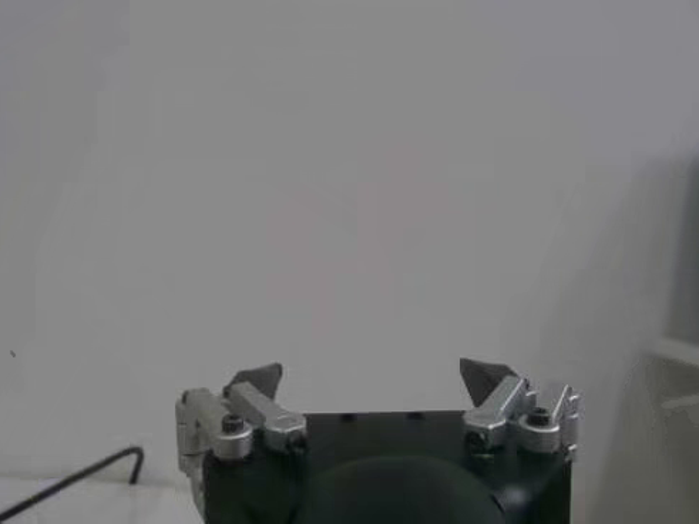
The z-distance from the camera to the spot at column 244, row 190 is 54.9 centimeters.
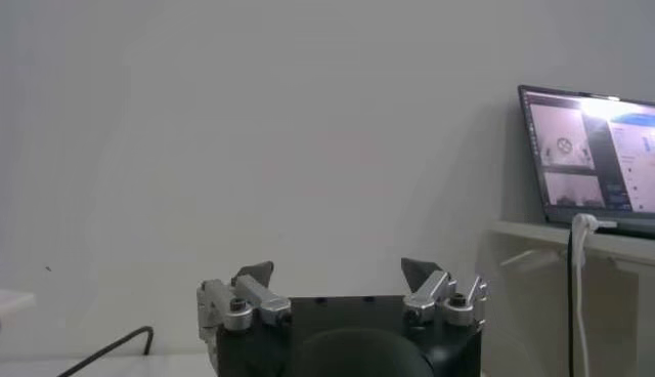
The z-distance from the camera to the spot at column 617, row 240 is 43.2 centimeters.
